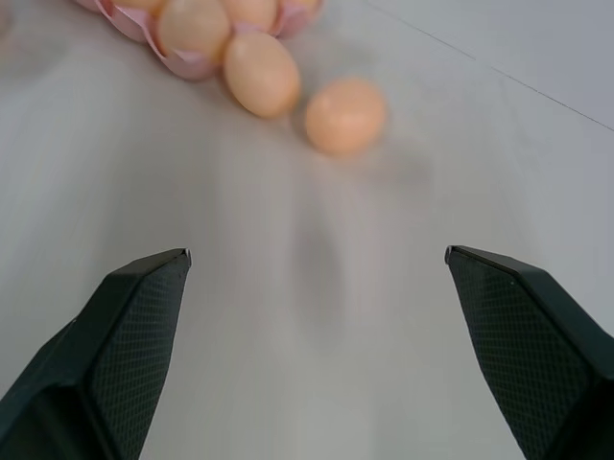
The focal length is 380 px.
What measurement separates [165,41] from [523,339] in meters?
0.221

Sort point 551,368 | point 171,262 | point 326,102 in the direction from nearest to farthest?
1. point 551,368
2. point 171,262
3. point 326,102

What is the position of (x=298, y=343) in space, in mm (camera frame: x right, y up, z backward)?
(-1, -48, -159)

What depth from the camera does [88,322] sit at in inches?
2.48

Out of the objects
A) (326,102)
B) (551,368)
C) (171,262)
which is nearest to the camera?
(551,368)

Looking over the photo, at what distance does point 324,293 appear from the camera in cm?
17.7

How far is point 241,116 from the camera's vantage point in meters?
0.230

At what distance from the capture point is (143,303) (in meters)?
0.072

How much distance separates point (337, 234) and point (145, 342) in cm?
13.7

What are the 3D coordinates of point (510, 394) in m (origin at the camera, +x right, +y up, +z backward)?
(0.041, -0.032, -0.073)

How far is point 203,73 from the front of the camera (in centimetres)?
21.7

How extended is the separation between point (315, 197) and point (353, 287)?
0.058 m

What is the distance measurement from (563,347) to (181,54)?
21.6 centimetres

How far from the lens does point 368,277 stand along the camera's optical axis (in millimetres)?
184

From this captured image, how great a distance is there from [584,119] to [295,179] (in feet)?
0.843

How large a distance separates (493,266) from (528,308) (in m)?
0.014

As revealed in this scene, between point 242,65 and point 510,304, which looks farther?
point 242,65

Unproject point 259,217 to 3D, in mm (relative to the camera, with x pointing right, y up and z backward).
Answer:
(-22, 7, -197)

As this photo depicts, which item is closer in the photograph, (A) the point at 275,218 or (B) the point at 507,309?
(B) the point at 507,309

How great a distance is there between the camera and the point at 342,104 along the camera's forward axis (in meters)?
0.197

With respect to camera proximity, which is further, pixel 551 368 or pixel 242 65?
pixel 242 65

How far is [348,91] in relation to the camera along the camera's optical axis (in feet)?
0.658

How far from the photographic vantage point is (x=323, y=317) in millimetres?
169
